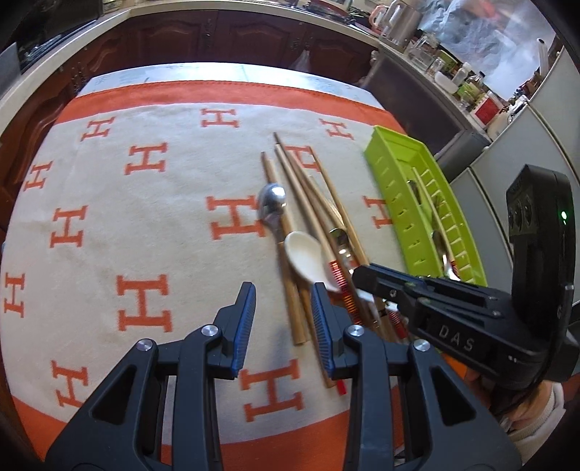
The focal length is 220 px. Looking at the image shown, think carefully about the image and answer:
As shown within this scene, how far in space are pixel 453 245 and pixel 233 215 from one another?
29.1 centimetres

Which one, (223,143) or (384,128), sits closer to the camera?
(223,143)

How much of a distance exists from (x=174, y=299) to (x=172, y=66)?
1.380ft

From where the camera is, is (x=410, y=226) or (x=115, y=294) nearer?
(x=115, y=294)

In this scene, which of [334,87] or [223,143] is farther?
[334,87]

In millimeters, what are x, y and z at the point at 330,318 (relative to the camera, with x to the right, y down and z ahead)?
(19, 37, 84)

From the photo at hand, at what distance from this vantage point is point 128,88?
0.792ft

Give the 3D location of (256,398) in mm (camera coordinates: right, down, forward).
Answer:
(-20, 126, 128)

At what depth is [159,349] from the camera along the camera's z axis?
62 mm

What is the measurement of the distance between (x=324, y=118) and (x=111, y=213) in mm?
313

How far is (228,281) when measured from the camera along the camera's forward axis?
0.545ft

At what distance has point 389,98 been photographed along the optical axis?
2.493 ft

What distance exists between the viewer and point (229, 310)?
8.9 centimetres

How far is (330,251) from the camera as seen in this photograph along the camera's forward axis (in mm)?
188

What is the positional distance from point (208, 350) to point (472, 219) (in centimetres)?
77.1

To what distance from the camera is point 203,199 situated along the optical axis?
193 mm

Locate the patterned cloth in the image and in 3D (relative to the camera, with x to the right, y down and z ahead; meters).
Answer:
[127, 217], at (-0.139, -0.009, 0.162)

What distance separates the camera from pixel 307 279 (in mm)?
167
